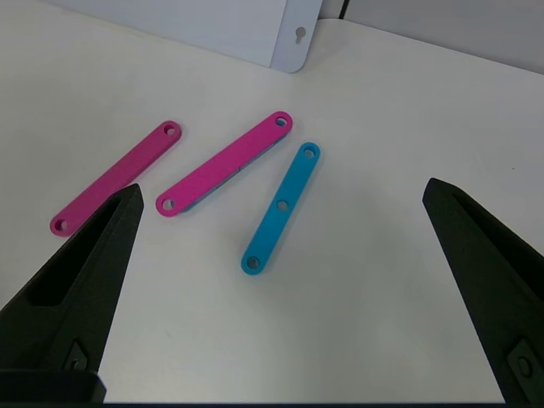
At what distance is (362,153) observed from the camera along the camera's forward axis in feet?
1.03

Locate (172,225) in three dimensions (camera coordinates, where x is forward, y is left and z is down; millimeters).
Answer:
(286, 78, 17)

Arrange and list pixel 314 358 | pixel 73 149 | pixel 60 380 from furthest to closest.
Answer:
pixel 73 149
pixel 314 358
pixel 60 380

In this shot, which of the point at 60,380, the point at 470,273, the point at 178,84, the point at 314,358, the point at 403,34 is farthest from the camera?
the point at 403,34

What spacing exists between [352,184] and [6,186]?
0.919ft

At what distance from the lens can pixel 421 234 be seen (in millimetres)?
298

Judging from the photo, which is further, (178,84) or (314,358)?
(178,84)

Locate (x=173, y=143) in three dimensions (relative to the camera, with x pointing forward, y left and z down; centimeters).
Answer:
(30.2, 8.1, -5.0)

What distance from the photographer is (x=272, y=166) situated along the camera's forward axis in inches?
12.03

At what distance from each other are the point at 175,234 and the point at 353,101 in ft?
0.63

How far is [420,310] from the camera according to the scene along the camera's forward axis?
0.28 metres

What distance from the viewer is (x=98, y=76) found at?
319mm

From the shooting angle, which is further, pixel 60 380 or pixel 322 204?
pixel 322 204

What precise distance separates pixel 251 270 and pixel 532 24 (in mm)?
304

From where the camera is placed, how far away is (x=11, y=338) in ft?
0.22

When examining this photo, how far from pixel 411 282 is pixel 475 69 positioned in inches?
8.28

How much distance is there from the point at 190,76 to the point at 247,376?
0.25 m

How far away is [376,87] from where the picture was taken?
1.101 ft

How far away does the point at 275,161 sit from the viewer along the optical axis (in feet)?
1.01

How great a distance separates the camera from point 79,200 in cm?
27.7

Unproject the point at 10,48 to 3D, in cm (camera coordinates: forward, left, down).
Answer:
(32.1, 23.6, -14.1)

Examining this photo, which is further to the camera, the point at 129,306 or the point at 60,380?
the point at 129,306

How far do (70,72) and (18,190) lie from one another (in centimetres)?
11.4
